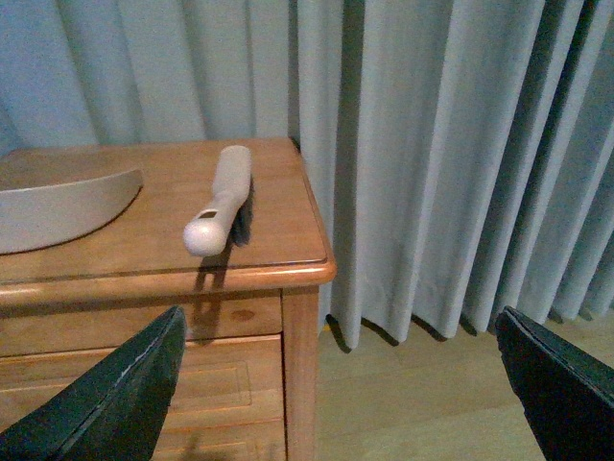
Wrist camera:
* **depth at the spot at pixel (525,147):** 73 centimetres
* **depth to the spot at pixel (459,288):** 91 centimetres
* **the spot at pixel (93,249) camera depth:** 39 centimetres
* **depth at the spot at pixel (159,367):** 9 centimetres
